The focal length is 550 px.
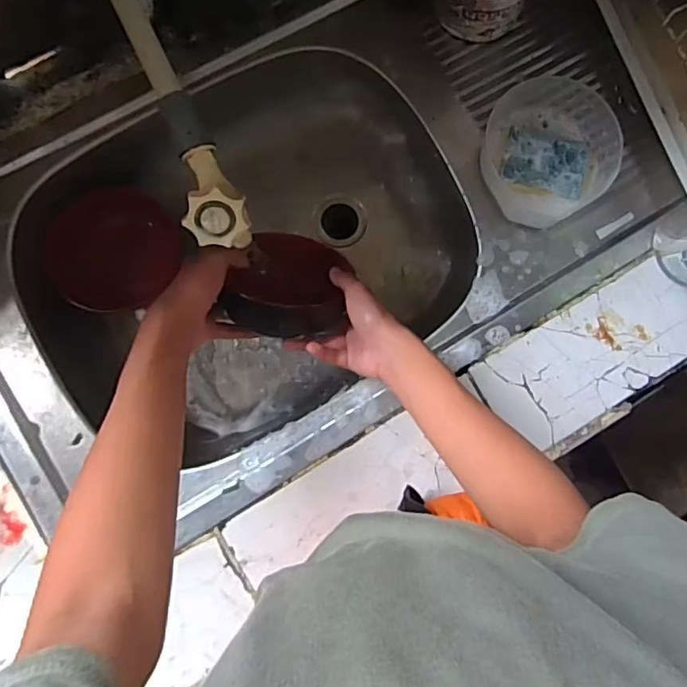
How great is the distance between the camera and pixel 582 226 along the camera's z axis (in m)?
0.580

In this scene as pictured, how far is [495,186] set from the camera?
56.9 cm

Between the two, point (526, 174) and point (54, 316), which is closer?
point (526, 174)

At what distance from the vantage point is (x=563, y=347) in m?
0.577

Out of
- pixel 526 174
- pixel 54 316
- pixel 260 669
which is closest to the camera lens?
pixel 260 669

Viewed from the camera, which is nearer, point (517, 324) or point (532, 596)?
point (532, 596)

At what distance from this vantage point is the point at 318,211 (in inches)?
28.27

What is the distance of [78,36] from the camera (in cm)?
62.8

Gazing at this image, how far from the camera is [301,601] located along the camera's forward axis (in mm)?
329

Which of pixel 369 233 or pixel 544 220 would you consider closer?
pixel 544 220

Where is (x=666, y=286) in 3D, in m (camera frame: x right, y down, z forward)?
(0.368, -0.066, 0.562)

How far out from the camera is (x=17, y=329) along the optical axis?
2.079 ft

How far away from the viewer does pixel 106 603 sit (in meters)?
0.349

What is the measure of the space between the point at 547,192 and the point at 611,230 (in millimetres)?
91

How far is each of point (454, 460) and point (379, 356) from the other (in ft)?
0.388

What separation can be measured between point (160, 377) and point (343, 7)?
18.39 inches

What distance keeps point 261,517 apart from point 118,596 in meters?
0.265

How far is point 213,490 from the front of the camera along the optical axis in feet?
2.020

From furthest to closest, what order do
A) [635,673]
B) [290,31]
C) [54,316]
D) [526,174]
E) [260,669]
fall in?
1. [54,316]
2. [290,31]
3. [526,174]
4. [260,669]
5. [635,673]

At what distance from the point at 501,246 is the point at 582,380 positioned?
0.173 metres

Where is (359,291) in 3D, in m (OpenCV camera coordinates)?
(0.022, -0.056, 0.537)

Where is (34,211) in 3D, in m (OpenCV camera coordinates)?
(-0.324, -0.152, 0.646)

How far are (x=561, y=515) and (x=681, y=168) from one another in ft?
1.327
